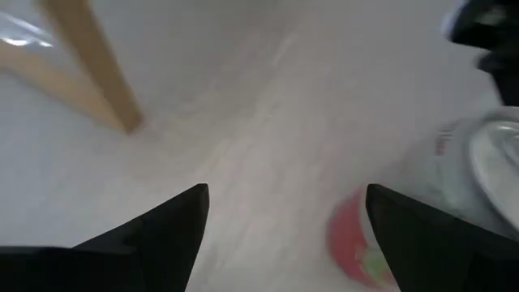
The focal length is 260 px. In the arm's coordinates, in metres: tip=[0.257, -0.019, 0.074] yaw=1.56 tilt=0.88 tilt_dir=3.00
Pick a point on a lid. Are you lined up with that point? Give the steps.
Lid: pixel (495, 141)
Where the gripper would land if lowered vertically: (258, 236)
Offset right in the picture: about 0.066 m
Offset up in the picture: about 0.009 m
Picture right, in the arm's axes = (cos(yaw), sin(yaw)) = (cos(1.56), sin(1.56)) = (0.011, 1.000)
Picture up, in the arm's axes = (-sin(yaw), cos(yaw)) = (-1.000, 0.011)
Move = offset right * picture right + offset up * picture up = 0.066 * (0.011, 1.000) + 0.009 * (-1.000, 0.011) = (-0.008, 0.066) m
Goal = tip + move = (0.257, -0.019) + (-0.008, 0.066) = (0.249, 0.047) m
Length of the move = sqrt((-0.008)^2 + 0.066^2) = 0.066 m
Lined up (within 0.02 m)? 0.066 >= 0.02, so no
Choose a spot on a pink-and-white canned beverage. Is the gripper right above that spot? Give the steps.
Pink-and-white canned beverage: pixel (456, 173)
Where the gripper would land if lowered vertically: (258, 236)
Offset right in the picture: about 0.055 m
Offset up in the picture: about 0.001 m
Picture right, in the arm's axes = (cos(yaw), sin(yaw)) = (cos(1.56), sin(1.56)) = (0.011, 1.000)
Picture up, in the arm's axes = (-sin(yaw), cos(yaw)) = (-1.000, 0.011)
Move = offset right * picture right + offset up * picture up = 0.055 * (0.011, 1.000) + 0.001 * (-1.000, 0.011) = (0.000, 0.055) m
Goal = tip + move = (0.257, -0.019) + (0.000, 0.055) = (0.257, 0.036) m
Length of the move = sqrt(0.000^2 + 0.055^2) = 0.055 m
Lined up (within 0.02 m)? 0.055 >= 0.02, so no
